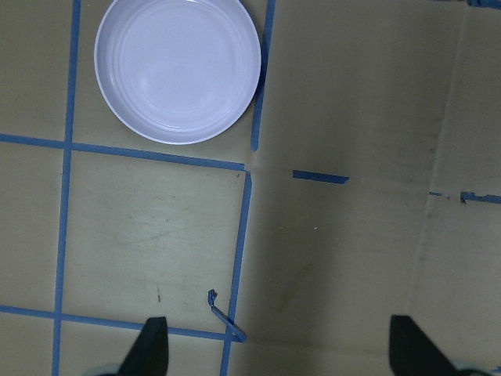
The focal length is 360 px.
- what depth is the white plate at x=178, y=69 at
Answer in mm.
- roughly 453 mm
- Gripper-to-white plate at x=178, y=69 alignment offset, please. Answer in mm.
- left 106 mm and up 176 mm
